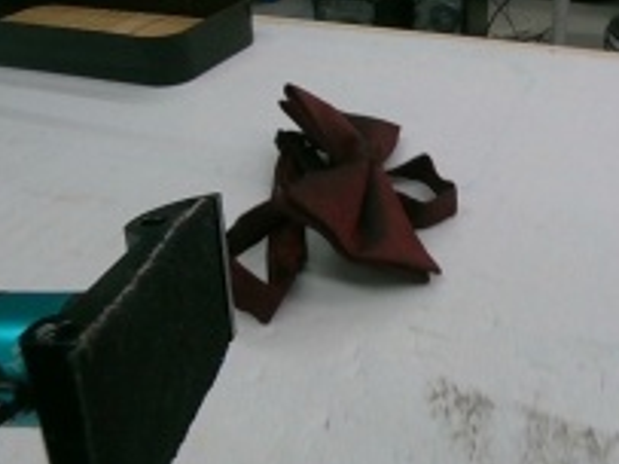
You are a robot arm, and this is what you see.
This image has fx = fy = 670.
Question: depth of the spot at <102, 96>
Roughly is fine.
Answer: Somewhere near 40 cm.

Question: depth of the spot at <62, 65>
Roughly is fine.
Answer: Somewhere near 43 cm.

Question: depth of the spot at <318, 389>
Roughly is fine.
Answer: Somewhere near 19 cm.

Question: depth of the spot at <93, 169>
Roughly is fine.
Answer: Somewhere near 32 cm.

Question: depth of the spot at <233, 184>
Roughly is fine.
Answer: Somewhere near 30 cm.

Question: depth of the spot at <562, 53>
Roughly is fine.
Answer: Somewhere near 40 cm.

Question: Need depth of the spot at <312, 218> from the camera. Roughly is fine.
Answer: It's 22 cm away.

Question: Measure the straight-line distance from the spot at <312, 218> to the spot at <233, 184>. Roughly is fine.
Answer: I get 9 cm.

